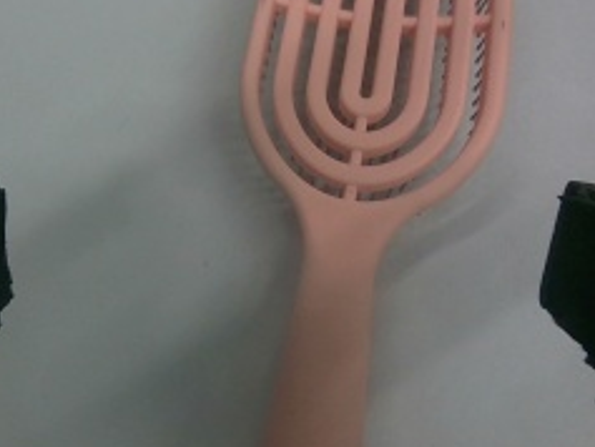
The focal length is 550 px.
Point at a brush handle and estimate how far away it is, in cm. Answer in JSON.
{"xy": [315, 435], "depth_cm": 13.1}
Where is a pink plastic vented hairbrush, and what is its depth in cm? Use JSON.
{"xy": [377, 71], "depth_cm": 15.4}
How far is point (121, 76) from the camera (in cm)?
20.4
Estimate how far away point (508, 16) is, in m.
0.149
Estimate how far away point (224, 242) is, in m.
0.178
